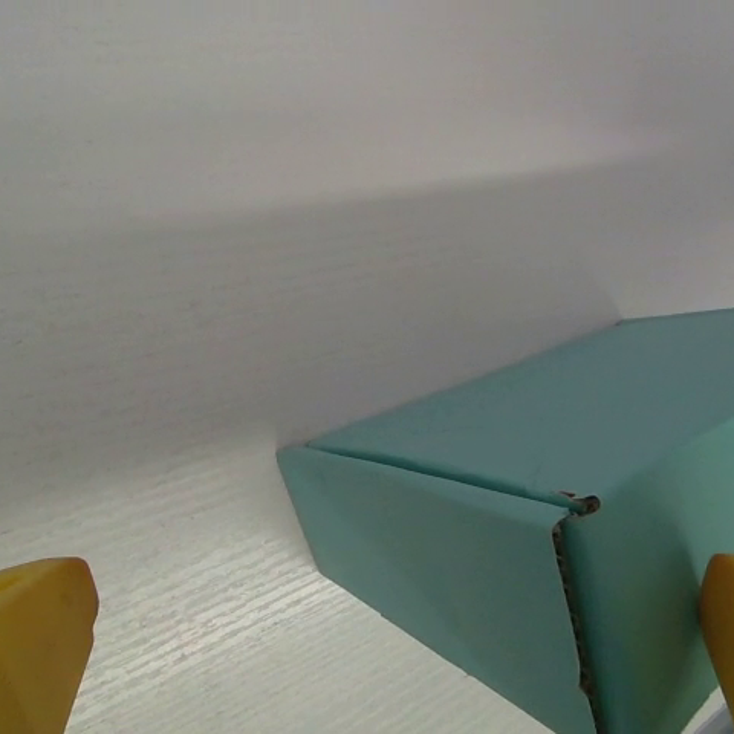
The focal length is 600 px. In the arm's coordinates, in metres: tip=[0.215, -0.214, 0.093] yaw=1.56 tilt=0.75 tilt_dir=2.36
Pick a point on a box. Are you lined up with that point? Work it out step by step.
Box: at (532, 516)
Spot straight below the gripper: (226, 511)
Error right in the picture ≈ 0.013 m
Error up in the picture ≈ 0.013 m
Picture right, in the arm's axes = (cos(yaw), sin(yaw)) = (cos(1.56), sin(1.56)) = (0.011, 1.000)
Picture up, in the arm's axes = (-sin(yaw), cos(yaw)) = (-1.000, 0.011)
Move = error right × picture right + error up × picture up = 0.013 × (0.011, 1.000) + 0.013 × (-1.000, 0.011) = (-0.013, 0.013) m
New position = tip + move = (0.215, -0.214) + (-0.013, 0.013) = (0.202, -0.201) m
Distance to move = √((-0.013)² + 0.013²) = 0.018 m
Lined up (within 0.02 m)? 0.018 < 0.02, so yes
